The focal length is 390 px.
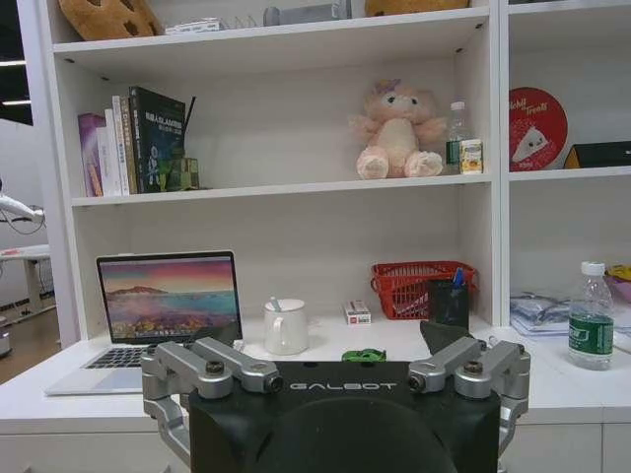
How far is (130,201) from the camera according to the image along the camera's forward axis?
893 millimetres

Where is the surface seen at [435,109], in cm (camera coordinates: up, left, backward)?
(33.7, -32.5, -100.3)

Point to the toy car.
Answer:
(365, 356)

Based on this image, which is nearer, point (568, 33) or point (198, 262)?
point (198, 262)

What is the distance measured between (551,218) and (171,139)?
1076 millimetres

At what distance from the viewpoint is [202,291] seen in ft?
2.702

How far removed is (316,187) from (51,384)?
64.1 cm

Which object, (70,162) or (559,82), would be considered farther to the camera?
(559,82)

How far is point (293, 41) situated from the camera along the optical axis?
34.40 inches

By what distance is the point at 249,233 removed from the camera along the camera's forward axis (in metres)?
1.124

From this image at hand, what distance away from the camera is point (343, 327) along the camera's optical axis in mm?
927

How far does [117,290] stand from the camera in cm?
83.1

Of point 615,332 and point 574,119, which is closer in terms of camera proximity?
point 615,332

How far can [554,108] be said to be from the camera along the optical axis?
0.967 meters

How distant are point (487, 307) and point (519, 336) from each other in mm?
104

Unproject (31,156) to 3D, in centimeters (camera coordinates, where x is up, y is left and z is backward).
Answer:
(94.5, 320.7, -438.1)

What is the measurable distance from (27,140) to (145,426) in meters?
5.114

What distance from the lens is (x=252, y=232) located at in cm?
112.3
